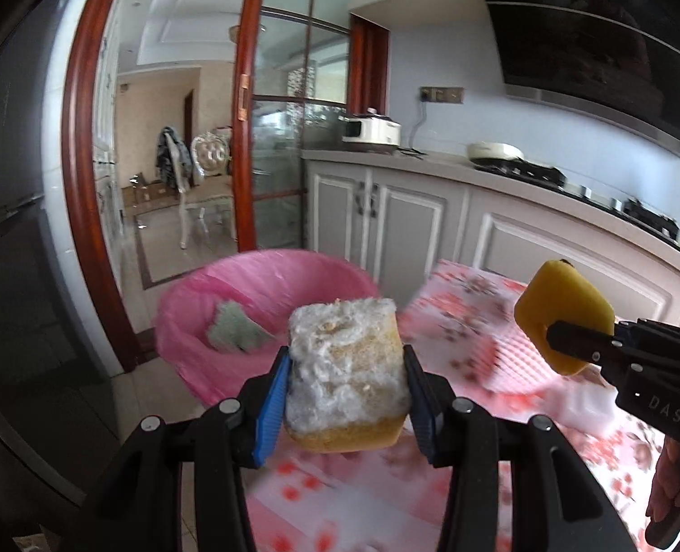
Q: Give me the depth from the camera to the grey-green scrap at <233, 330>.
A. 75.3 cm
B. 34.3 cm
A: B
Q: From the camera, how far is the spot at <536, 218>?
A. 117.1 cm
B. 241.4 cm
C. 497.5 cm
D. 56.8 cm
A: D
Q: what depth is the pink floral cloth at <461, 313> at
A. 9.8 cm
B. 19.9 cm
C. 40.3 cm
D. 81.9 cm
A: C
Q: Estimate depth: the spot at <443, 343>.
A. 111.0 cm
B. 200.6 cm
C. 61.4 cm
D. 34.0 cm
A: D
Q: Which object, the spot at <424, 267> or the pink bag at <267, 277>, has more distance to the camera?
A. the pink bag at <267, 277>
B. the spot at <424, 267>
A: B
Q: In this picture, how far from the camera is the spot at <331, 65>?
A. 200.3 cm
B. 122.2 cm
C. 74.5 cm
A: B
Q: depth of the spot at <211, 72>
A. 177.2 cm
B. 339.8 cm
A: B
